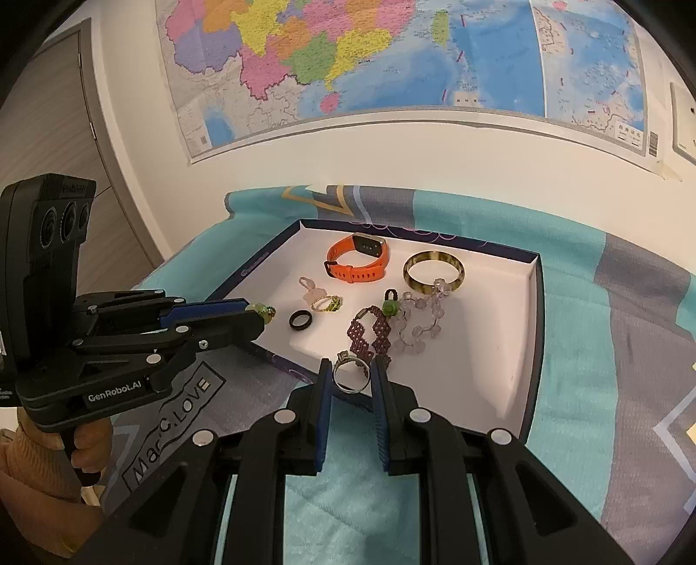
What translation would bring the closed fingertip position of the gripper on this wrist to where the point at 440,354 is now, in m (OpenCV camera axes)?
(0.068, 0.004, 0.064)

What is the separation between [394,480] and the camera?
0.441 feet

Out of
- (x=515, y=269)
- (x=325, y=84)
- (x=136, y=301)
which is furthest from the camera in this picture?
(x=325, y=84)

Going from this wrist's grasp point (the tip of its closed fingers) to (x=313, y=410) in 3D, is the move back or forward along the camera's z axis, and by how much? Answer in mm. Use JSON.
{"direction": "back", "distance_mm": 46}

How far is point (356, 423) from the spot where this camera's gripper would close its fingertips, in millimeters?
61

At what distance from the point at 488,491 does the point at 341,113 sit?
0.40 m

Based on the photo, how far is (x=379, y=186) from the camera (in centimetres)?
35.4

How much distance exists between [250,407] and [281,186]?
405 mm

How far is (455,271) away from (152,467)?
0.34 m

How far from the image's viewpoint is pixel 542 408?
0.460 feet

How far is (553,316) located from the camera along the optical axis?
0.625 feet

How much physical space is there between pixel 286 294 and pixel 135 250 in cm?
129.6

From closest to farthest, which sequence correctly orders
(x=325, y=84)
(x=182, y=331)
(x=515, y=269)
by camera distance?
(x=182, y=331)
(x=515, y=269)
(x=325, y=84)

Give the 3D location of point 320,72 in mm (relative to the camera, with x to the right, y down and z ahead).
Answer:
(-40, -316, 266)

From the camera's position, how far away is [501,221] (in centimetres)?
26.7

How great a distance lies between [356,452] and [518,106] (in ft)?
1.16

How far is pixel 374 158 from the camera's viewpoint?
0.33 meters

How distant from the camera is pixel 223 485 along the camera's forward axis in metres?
0.06

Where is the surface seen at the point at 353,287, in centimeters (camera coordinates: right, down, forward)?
(0.3, -1.3, 26.6)

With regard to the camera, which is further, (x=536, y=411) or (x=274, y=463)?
(x=536, y=411)

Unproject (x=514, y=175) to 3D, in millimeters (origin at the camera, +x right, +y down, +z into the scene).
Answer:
(189, -144, 240)

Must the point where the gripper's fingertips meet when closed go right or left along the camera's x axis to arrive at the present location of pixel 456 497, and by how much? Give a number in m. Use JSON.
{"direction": "right", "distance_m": 0.024}

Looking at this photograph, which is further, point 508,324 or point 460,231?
point 460,231

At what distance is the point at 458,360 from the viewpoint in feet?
0.61

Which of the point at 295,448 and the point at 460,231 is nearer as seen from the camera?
the point at 295,448

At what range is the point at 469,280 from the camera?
24.2cm

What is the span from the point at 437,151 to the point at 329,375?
0.29 metres
